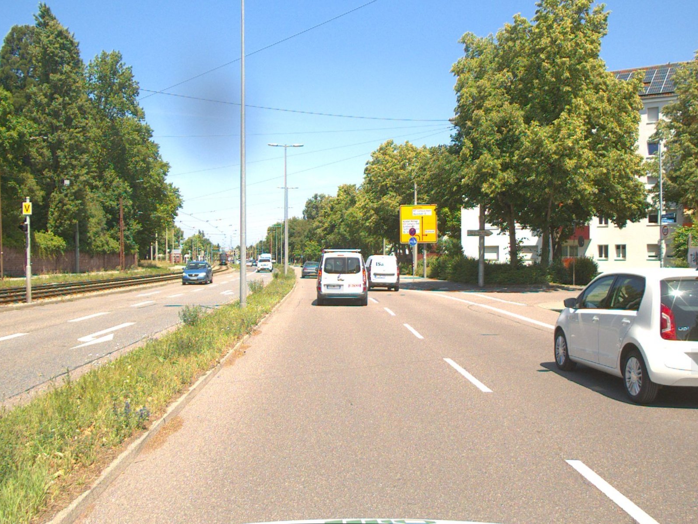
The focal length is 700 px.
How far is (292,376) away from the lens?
9.38m

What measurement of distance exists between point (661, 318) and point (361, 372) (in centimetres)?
397

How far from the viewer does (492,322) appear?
17972 millimetres

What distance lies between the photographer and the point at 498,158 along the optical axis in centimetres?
3731

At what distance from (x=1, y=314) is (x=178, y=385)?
615 inches

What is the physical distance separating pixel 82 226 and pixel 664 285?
68564mm

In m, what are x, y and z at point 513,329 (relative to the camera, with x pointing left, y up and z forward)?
(-3.76, -1.46, 16.17)

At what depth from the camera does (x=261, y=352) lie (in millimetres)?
11641

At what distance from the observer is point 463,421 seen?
6896 millimetres

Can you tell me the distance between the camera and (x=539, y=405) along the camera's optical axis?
763 cm

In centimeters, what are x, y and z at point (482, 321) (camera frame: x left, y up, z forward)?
(-339, -144, 1788)

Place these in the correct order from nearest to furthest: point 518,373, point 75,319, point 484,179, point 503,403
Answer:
point 503,403 → point 518,373 → point 75,319 → point 484,179

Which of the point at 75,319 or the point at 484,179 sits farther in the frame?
the point at 484,179

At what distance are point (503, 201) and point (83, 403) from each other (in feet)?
120

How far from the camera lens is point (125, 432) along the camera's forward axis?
5.57 metres

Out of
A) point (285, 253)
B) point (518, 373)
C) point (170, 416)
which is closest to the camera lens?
point (170, 416)

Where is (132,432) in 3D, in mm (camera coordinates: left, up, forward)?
(1736, -1303, 5641)

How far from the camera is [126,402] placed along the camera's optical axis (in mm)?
6242

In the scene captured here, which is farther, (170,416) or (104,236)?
(104,236)

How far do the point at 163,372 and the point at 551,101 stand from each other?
33.6 metres

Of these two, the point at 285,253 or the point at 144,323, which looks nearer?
the point at 144,323

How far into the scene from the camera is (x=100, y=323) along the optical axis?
17029 millimetres

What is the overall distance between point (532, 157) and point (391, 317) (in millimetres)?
21336
